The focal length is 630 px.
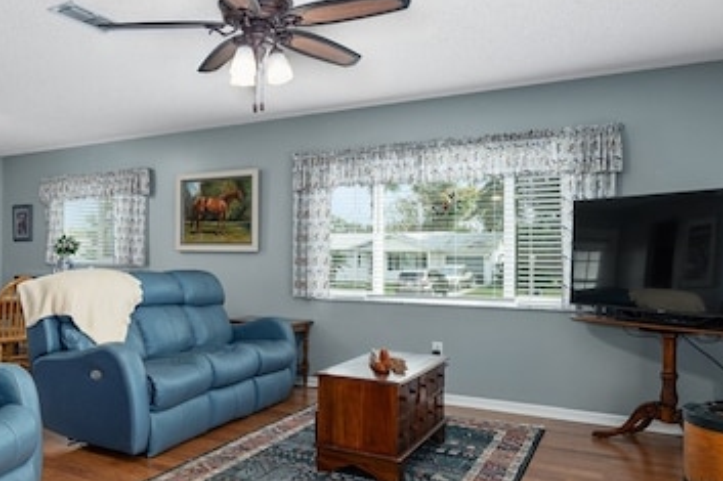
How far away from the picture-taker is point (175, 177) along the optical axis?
239 inches

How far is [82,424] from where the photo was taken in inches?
135

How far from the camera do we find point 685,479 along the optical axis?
3.39m

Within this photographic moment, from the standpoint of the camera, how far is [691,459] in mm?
3317

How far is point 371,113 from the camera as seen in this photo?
532cm

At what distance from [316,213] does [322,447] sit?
252 cm

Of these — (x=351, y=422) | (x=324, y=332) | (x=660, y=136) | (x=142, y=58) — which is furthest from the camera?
(x=324, y=332)

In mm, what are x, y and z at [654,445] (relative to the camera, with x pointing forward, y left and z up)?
(4181, -1738, -1259)

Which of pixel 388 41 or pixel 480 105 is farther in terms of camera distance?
pixel 480 105

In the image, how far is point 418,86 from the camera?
15.6 feet

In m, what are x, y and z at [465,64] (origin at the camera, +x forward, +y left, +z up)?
(4.25, -0.63, 1.11)

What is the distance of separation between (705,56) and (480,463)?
2.84m

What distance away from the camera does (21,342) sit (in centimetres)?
505

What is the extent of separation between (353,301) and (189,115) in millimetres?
2178

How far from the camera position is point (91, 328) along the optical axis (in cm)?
367

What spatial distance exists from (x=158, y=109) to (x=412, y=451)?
11.5 ft

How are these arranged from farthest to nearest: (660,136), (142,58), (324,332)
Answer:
(324,332) → (660,136) → (142,58)

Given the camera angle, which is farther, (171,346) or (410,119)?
(410,119)

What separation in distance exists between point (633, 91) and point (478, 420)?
7.96 ft

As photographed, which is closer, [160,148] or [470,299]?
[470,299]

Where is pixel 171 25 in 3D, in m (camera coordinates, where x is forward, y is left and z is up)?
(2.57, 0.80, 0.90)

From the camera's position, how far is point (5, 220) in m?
7.08

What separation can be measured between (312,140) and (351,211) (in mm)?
727
